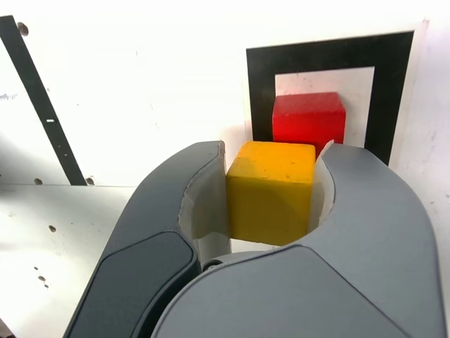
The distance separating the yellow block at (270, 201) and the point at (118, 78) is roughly 15.7 centimeters.
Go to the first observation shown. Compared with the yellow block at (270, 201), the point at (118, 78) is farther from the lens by 8.5 centimeters.
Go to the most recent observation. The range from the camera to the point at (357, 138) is 19.3 centimeters.
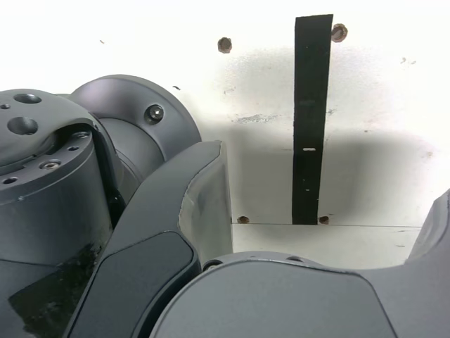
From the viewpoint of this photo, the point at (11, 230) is 8.5 centimeters away.
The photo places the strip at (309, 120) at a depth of 17.9 centimeters.
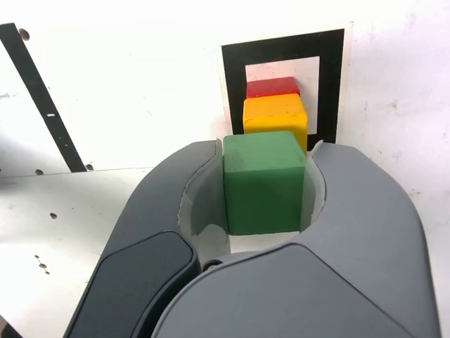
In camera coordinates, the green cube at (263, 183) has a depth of 12.1 centimeters.
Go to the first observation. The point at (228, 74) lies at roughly 19.0 centimeters from the camera.
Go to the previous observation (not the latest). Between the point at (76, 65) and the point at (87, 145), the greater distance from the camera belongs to the point at (76, 65).
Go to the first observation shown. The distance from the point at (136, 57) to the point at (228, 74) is 6.8 centimeters.
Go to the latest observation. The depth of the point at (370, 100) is 24.0 centimeters.
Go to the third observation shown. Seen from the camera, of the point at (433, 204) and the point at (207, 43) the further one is the point at (433, 204).
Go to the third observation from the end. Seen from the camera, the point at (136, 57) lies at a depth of 19.8 centimeters.
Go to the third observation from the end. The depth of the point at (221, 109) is 20.4 centimeters.
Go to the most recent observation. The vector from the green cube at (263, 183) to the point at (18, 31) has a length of 25.5 centimeters.
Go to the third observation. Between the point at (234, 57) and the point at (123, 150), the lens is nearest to the point at (234, 57).
